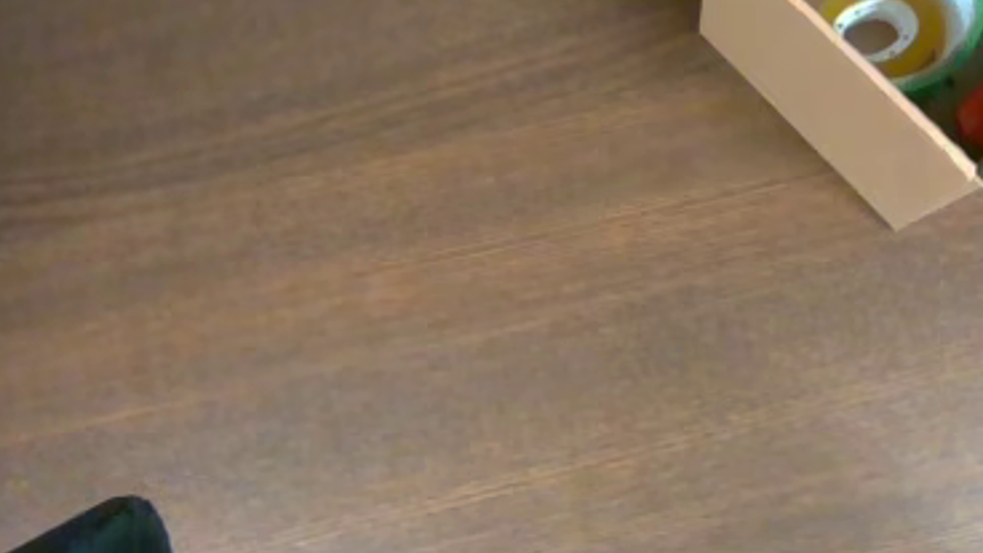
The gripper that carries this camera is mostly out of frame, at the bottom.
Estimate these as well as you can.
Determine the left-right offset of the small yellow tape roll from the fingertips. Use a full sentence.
Laterally, the small yellow tape roll lies away from the gripper tips by 135 mm right.
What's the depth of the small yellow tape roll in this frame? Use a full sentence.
The distance between the lens and the small yellow tape roll is 401 mm.
